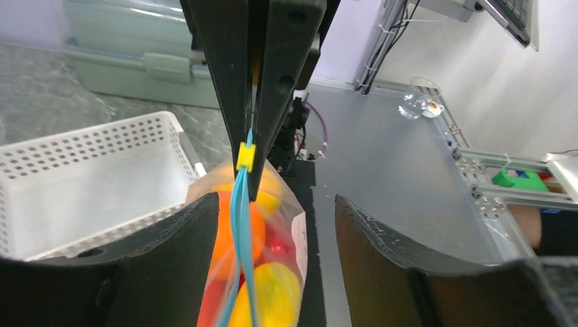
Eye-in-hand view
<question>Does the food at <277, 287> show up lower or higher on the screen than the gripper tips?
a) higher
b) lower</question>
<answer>b)</answer>
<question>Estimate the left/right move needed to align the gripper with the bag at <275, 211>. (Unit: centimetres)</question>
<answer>left: 0.6 centimetres</answer>
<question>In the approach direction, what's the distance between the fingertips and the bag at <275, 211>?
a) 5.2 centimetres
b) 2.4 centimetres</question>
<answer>a)</answer>
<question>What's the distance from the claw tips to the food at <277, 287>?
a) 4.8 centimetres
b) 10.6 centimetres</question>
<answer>b)</answer>
